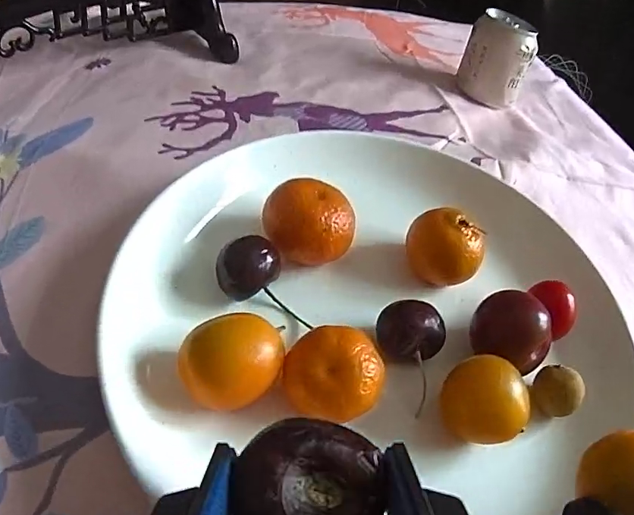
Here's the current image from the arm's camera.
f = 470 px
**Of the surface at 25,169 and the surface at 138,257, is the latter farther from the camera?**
nope

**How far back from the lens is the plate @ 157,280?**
about 20.0 cm

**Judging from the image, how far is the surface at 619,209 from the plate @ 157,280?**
about 36.1 cm

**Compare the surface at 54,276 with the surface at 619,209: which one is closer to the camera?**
the surface at 54,276

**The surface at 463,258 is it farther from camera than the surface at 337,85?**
nope

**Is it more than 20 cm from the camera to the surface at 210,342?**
nope

